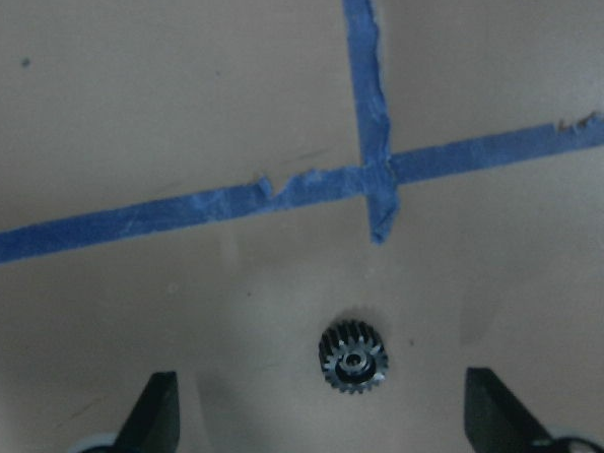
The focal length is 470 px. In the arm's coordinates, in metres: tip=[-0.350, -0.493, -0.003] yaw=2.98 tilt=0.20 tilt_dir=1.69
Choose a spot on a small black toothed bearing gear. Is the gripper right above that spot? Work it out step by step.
Small black toothed bearing gear: pixel (352, 351)
Spot straight below the gripper: (316, 372)
Offset right in the picture ≈ 0.011 m
Offset up in the picture ≈ 0.012 m
Picture right, in the arm's axes = (cos(yaw), sin(yaw)) = (cos(2.98), sin(2.98)) = (-0.987, 0.161)
Picture up, in the arm's axes = (-sin(yaw), cos(yaw)) = (-0.161, -0.987)
Move = offset right × picture right + offset up × picture up = 0.011 × (-0.987, 0.161) + 0.012 × (-0.161, -0.987) = (-0.013, -0.010) m
Target = tip + move = (-0.350, -0.493) + (-0.013, -0.010) = (-0.363, -0.503) m
Distance to move = √((-0.013)² + (-0.010)²) = 0.016 m
Lined up (within 0.02 m)? 0.016 < 0.02, so yes
